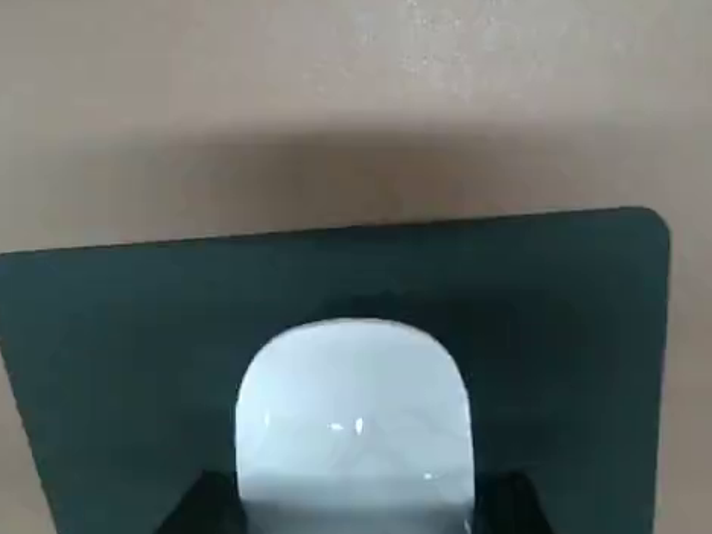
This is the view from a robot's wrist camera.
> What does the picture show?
A glossy white rounded object, which looks like a computer mouse, is on a dark mat on a tan surface, with dark gripper parts at the bottom edge.
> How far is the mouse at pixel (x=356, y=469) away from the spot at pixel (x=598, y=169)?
10.4 cm
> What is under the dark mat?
A tan surface.
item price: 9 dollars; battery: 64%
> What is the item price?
9 dollars
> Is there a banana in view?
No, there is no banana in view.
